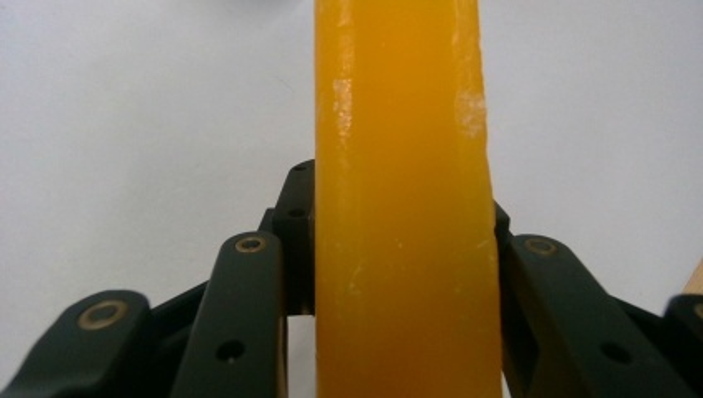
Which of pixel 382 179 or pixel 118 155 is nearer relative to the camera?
pixel 382 179

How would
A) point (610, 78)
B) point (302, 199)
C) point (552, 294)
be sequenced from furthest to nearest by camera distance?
point (610, 78) > point (302, 199) > point (552, 294)

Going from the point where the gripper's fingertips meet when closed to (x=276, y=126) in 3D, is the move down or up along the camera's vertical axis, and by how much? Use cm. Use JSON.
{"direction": "up", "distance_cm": 3.0}

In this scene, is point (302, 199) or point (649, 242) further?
point (649, 242)

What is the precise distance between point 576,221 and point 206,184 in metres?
0.179

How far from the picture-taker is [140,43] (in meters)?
0.176

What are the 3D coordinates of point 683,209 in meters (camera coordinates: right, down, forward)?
(0.167, 0.005, 0.179)

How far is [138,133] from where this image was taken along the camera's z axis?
6.66 inches

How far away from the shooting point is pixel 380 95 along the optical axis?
0.073 metres

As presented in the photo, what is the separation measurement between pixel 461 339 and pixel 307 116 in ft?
0.437

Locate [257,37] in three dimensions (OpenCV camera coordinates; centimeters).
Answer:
(-4.7, -8.2, 18.0)

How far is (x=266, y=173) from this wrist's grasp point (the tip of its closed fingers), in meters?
0.077

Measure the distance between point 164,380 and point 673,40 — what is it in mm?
272

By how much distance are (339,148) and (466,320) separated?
42 millimetres

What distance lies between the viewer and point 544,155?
18.0 cm

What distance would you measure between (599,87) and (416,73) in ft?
0.542

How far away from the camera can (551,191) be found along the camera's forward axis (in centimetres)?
17.7

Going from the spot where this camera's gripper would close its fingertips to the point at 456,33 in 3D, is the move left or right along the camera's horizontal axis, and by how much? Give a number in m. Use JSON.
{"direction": "right", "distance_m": 0.017}

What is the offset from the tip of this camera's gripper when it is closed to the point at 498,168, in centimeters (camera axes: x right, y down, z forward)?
(6.8, -1.1, 7.0)

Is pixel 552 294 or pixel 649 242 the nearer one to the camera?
pixel 552 294

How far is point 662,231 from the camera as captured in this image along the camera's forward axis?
17.7 centimetres

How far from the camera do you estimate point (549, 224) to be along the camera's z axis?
174mm

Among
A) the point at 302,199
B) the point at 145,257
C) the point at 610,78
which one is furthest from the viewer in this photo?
the point at 610,78

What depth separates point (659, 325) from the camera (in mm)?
64

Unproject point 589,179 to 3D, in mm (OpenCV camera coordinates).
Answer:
(119, -10, 179)

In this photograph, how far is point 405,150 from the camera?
7.2 cm

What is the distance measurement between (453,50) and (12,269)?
0.198 metres
